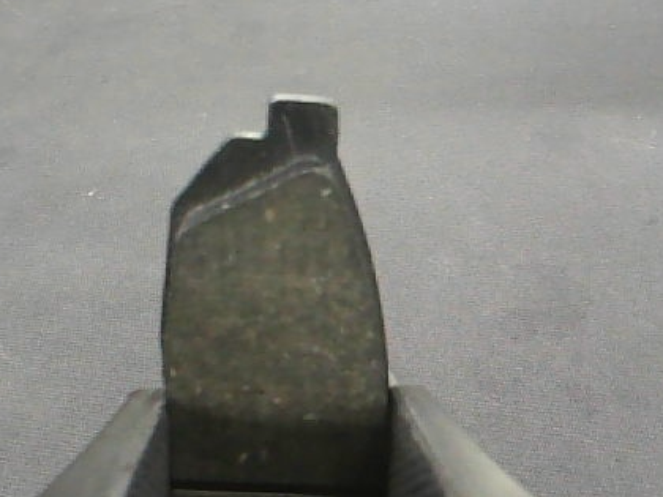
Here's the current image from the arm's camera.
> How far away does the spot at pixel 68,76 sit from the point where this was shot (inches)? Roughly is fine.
27in
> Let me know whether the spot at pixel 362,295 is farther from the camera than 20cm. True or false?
False
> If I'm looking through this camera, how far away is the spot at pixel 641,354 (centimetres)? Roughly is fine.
42cm
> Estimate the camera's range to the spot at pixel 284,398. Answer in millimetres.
115mm
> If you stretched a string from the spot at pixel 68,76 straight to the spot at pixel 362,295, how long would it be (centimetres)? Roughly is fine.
65cm
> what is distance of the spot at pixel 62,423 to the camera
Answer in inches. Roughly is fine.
16in
